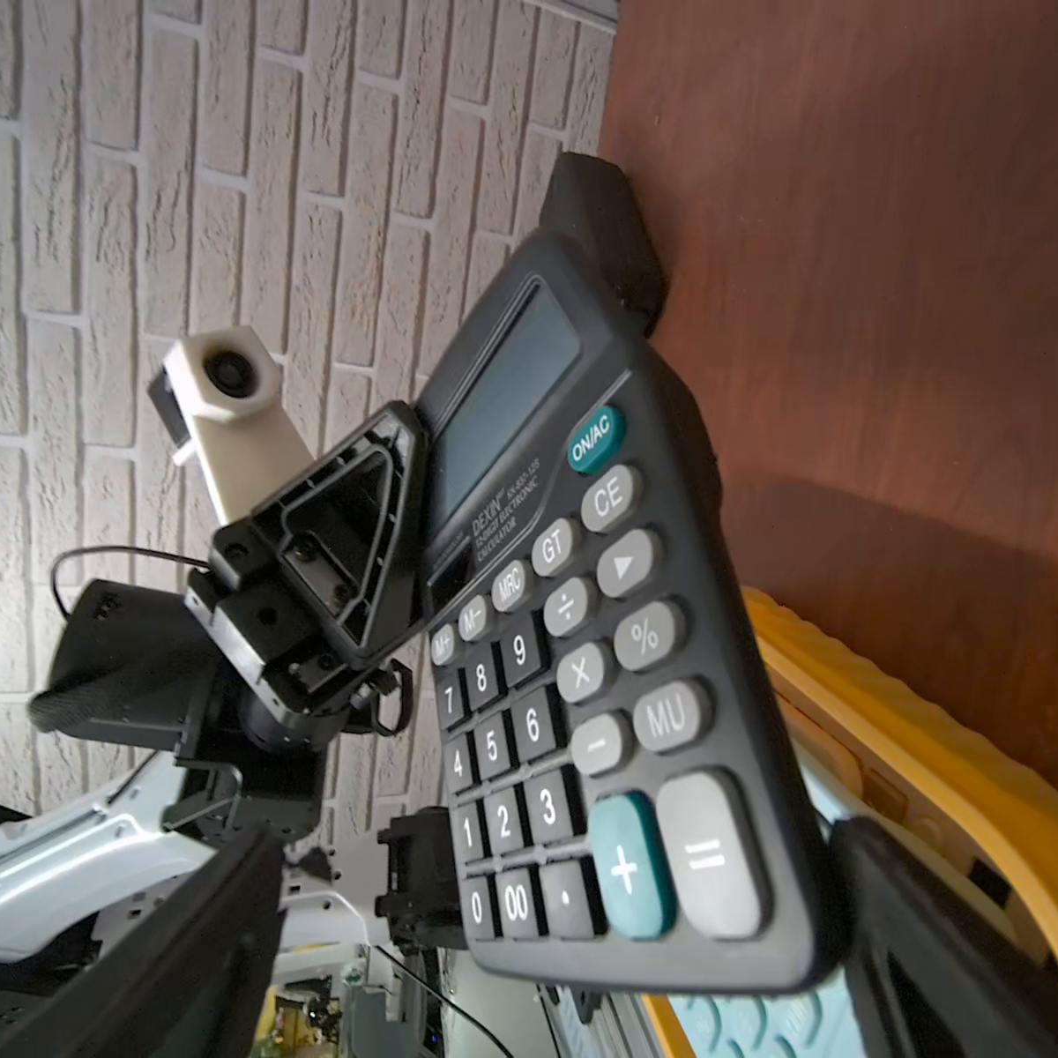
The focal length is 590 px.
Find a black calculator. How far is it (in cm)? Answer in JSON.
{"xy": [638, 846], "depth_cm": 11.5}
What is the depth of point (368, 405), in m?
0.675
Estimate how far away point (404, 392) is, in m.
0.685
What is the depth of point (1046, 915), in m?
0.115
